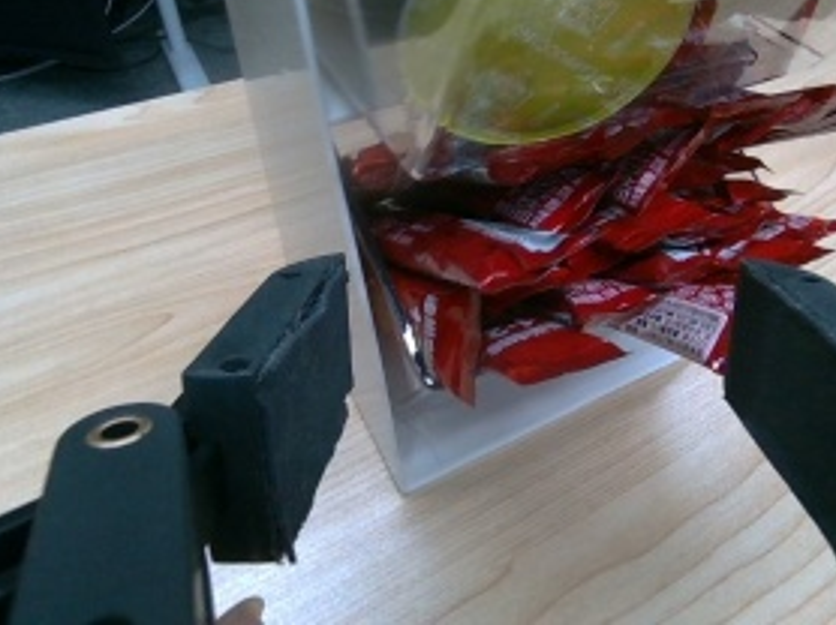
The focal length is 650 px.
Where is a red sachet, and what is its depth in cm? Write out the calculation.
Position in the image: (539, 350)
Opposite edges: (485, 351), (620, 351)
Size in the image = 620 − 485 = 135 px
Actual size ≈ 3.0 cm
Distance from the camera = focal length × actual size / size in the image = 650 × 3.0 / 135 = 14.4 cm
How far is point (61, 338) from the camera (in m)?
0.257
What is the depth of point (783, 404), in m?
0.087
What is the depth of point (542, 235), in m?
0.145
